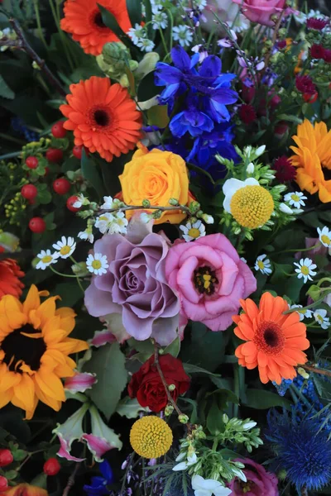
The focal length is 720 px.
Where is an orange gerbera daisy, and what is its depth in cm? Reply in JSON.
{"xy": [271, 338], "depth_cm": 50.7}
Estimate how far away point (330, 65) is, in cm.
58.1
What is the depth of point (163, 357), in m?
0.543
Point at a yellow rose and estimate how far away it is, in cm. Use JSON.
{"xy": [155, 182], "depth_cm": 56.3}
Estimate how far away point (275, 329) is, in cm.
51.0
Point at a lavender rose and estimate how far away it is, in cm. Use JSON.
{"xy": [135, 284], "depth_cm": 56.1}
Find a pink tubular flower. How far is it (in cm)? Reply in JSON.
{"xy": [208, 279], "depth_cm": 55.2}
